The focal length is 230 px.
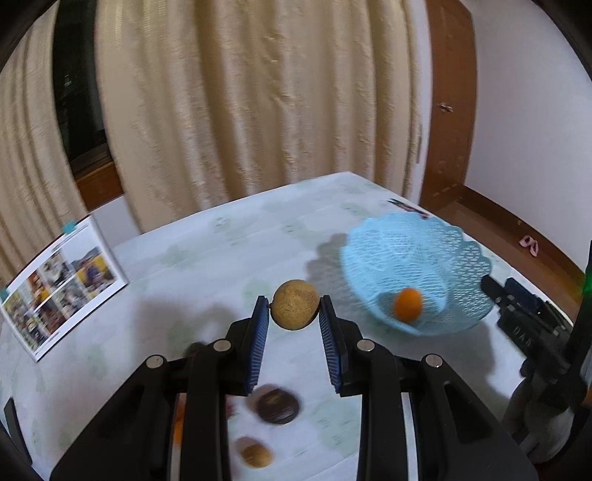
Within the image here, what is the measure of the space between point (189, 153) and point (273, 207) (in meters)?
0.270

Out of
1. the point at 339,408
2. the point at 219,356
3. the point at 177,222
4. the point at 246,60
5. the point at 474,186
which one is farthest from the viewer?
the point at 474,186

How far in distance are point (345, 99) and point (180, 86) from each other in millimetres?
549

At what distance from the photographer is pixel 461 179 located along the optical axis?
5.905 ft

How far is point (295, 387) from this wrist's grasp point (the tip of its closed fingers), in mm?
128

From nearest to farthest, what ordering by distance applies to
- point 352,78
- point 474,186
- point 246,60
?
1. point 246,60
2. point 352,78
3. point 474,186

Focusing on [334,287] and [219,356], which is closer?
[219,356]

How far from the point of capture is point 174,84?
1.262 ft

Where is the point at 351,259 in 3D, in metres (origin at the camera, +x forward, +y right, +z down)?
(0.280, 0.072, 0.019)

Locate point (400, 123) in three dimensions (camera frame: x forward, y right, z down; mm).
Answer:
(793, 454, -513)

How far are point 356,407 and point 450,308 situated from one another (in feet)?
0.573

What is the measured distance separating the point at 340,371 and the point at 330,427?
0.157 m

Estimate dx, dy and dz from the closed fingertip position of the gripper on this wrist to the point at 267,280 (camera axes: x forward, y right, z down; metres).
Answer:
(0.189, -0.037, 0.016)

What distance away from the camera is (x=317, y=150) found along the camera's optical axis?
2.680 ft

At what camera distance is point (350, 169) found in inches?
34.64

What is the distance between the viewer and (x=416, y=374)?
0.063 metres

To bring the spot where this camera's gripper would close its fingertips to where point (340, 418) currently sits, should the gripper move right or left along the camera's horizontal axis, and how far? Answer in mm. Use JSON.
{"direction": "right", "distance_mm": 45}

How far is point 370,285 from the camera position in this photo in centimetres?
28.6

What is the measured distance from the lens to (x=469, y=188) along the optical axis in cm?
185.5

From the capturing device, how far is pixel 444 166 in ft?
4.876

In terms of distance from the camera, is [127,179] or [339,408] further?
[127,179]

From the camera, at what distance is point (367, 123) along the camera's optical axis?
75.7cm

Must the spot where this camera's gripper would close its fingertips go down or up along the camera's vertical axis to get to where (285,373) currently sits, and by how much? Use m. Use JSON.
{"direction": "down", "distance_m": 0.100}

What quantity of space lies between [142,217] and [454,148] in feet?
7.047

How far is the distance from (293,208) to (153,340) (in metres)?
0.356

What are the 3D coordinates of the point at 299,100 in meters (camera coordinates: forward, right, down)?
(0.672, 0.021, -0.497)

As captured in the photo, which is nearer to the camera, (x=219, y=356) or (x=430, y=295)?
(x=219, y=356)
